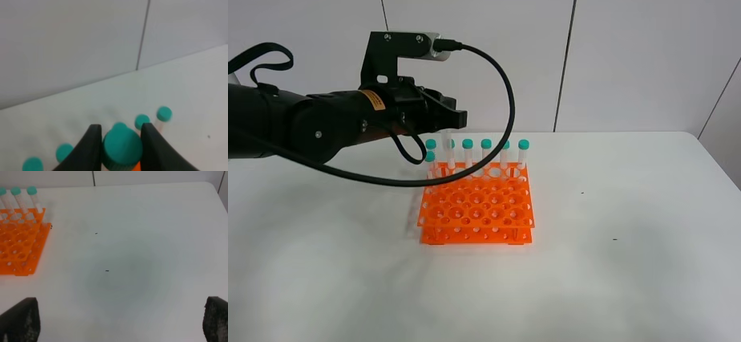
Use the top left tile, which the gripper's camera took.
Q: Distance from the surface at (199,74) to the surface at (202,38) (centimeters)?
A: 12.2 cm.
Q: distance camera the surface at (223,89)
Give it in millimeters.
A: 456 mm.
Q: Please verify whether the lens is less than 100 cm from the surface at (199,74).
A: Yes.
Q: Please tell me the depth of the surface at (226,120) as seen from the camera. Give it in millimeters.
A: 384 mm.
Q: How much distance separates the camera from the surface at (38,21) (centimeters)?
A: 32.4 cm.
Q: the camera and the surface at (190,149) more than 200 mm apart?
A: Yes.
